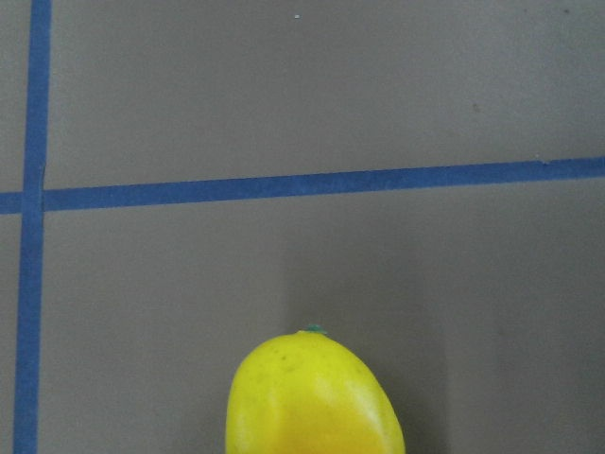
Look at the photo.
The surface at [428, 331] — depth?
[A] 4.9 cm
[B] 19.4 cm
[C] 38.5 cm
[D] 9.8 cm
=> B
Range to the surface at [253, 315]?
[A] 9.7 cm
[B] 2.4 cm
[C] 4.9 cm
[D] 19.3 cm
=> D
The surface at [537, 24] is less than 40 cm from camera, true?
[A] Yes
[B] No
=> A
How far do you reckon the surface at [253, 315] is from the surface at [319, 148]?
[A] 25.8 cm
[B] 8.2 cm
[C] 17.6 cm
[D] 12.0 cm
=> B
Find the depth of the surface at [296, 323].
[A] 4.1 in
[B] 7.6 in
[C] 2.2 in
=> B
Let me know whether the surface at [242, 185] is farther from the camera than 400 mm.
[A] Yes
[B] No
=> B
